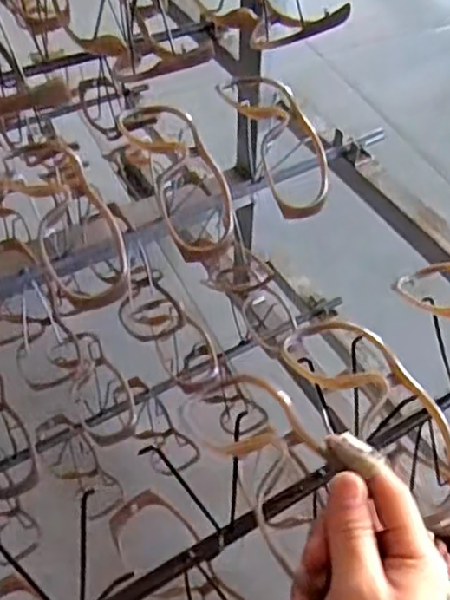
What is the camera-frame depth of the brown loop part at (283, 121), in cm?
52.9
